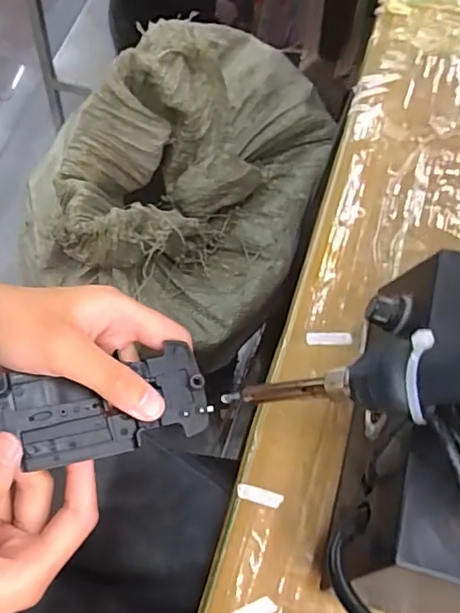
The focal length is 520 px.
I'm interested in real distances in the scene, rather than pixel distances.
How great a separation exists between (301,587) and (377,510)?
4.7 cm

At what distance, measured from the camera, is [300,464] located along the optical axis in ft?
0.731

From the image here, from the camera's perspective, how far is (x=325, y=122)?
0.696 m

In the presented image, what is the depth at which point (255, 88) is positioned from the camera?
2.261 feet

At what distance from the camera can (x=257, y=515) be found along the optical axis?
210 millimetres

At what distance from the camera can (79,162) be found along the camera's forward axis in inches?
21.31

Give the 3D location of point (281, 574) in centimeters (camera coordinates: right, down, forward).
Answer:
(2.0, 10.8, 19.9)

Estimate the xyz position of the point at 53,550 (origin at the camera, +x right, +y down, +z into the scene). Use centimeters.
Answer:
(-7.7, 10.7, 20.2)

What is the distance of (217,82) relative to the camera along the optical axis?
2.113 ft

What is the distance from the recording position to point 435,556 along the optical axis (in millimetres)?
161

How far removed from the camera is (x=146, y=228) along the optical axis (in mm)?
531

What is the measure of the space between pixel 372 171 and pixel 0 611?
0.287 metres

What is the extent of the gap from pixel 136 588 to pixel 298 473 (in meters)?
0.238

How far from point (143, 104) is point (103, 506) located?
15.80 inches

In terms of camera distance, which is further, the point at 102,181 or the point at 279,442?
the point at 102,181

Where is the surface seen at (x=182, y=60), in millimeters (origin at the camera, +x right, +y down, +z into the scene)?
(-60, -248, 599)

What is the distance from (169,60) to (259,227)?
19.8 cm

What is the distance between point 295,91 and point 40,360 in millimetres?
576

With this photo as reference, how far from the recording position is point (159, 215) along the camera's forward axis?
54.8 centimetres
